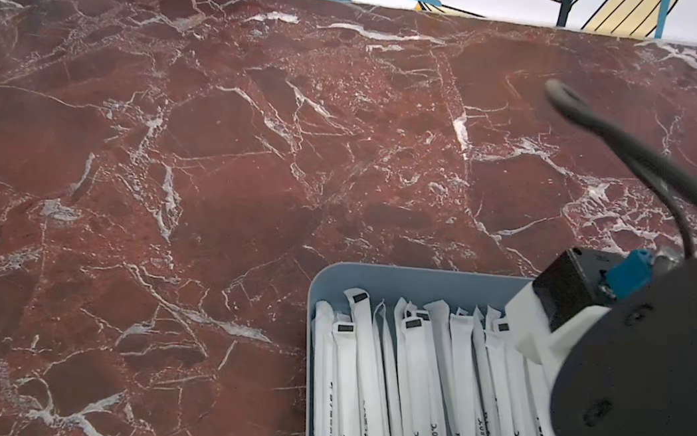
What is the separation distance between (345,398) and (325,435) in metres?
0.03

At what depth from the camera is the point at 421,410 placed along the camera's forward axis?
0.28m

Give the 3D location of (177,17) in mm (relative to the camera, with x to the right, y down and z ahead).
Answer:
(-176, -187, 449)

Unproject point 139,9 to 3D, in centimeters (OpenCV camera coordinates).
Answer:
(-21.4, -19.7, 44.5)

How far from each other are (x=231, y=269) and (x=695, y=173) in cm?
41.4

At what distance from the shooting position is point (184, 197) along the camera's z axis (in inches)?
13.24

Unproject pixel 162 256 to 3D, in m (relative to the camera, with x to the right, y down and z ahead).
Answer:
(-0.136, 0.026, 0.305)

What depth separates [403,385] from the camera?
28.6cm

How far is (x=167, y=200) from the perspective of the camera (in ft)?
1.09

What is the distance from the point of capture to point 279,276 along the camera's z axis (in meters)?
0.32

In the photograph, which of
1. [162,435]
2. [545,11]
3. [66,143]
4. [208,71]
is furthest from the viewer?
[545,11]

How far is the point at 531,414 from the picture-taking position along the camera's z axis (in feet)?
0.97

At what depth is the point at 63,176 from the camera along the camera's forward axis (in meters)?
0.32

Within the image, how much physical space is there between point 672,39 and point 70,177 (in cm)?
66.0

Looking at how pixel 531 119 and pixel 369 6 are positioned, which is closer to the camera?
pixel 531 119

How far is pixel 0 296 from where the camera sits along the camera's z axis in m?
0.26

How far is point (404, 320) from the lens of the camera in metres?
0.31

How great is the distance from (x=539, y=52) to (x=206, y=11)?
1.113ft

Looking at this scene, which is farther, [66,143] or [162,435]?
[66,143]

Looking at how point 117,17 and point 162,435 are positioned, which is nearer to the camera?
point 162,435

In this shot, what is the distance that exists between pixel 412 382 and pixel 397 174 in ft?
0.55

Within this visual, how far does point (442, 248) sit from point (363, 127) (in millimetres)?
125

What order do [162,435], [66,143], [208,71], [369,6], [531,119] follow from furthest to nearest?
[369,6] > [531,119] > [208,71] > [66,143] > [162,435]
